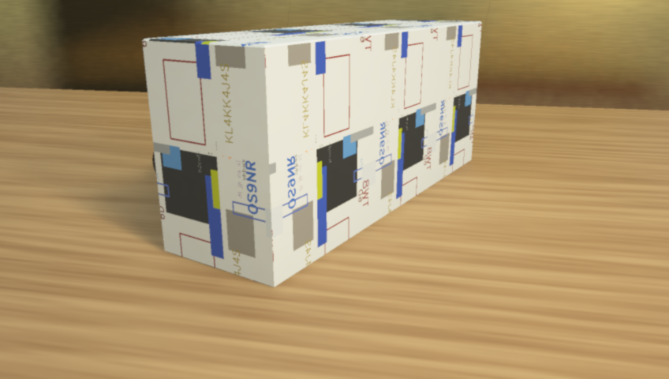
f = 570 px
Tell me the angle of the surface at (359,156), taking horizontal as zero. 90 deg
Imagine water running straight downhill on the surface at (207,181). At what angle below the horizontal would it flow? 90 deg
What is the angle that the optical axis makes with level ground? 19 deg
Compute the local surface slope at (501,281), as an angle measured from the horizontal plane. 0 deg
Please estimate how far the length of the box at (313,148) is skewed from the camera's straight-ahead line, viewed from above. 33 deg
